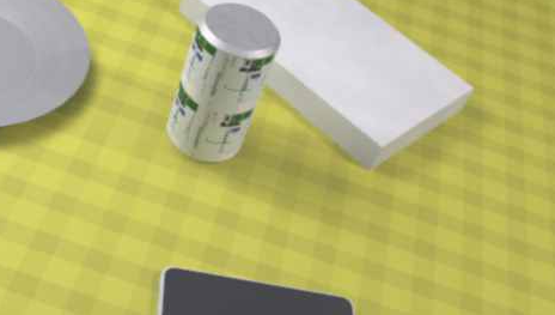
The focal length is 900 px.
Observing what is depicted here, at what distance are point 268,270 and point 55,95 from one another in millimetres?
229

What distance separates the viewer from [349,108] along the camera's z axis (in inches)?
32.13

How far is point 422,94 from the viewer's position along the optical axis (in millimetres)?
864

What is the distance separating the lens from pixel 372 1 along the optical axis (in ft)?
3.32

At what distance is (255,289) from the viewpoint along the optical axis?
0.67 meters

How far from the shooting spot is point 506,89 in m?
0.97

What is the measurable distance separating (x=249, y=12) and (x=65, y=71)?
172 mm

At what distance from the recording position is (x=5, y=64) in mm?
761

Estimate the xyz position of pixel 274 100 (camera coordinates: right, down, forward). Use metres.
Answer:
(-0.003, -0.053, 0.843)

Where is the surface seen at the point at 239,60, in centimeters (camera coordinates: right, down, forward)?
(-2.8, -7.3, 67.8)

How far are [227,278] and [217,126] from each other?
0.13 m

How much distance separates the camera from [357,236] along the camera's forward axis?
75.1cm

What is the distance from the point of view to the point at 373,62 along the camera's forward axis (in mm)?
877
